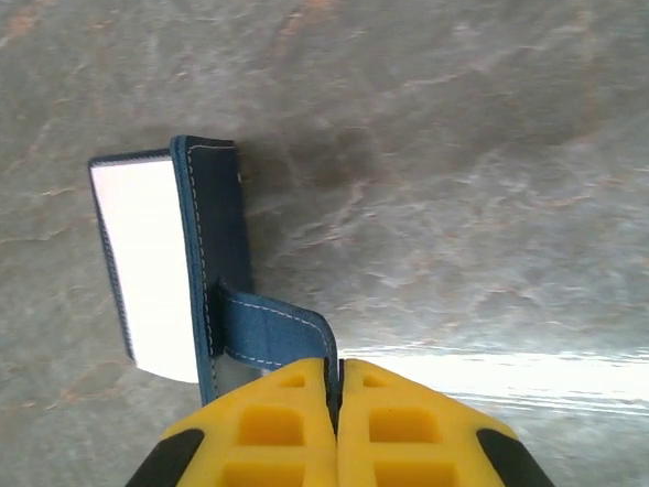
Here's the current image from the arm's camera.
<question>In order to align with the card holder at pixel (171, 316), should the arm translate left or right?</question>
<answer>Left.</answer>
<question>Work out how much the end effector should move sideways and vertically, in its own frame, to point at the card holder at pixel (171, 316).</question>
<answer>7.2 centimeters to the left, 4.6 centimeters down.</answer>
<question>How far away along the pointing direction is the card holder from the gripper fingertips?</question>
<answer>7.9 centimeters.</answer>
